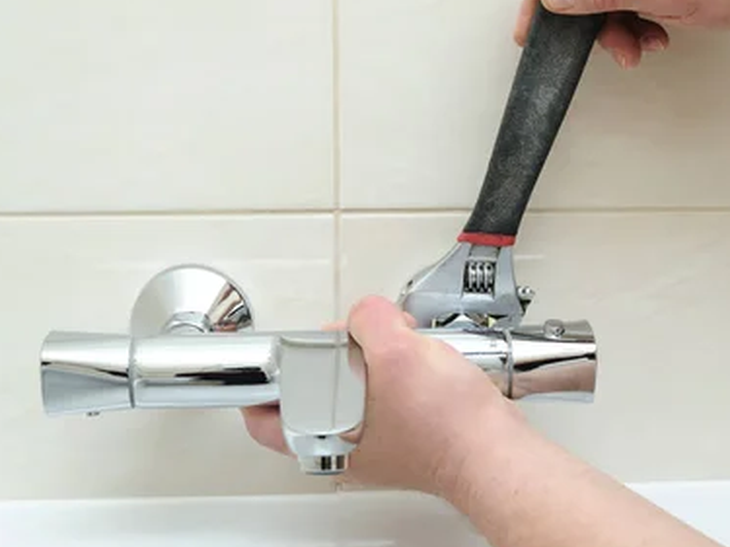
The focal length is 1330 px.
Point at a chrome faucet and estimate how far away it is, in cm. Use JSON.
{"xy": [279, 368], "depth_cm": 67.6}
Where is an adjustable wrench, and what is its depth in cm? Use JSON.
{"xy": [511, 170], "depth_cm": 73.0}
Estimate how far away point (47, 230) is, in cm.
76.9
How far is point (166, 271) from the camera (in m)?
0.773
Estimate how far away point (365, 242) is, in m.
0.785
